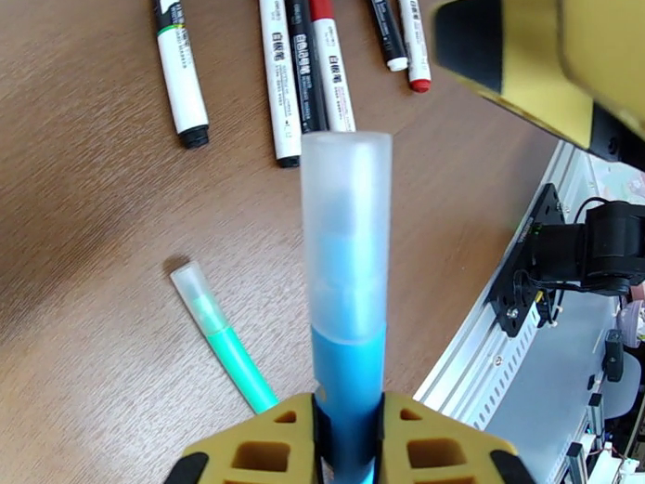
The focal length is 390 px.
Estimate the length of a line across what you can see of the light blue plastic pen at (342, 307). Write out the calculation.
Actual size ≈ 1.4 cm
Edge pixels: (309, 307), (385, 307)
Size in the image = 385 − 309 = 76 px
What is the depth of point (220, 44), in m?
0.198
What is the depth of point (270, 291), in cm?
21.1
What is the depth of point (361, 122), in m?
0.260
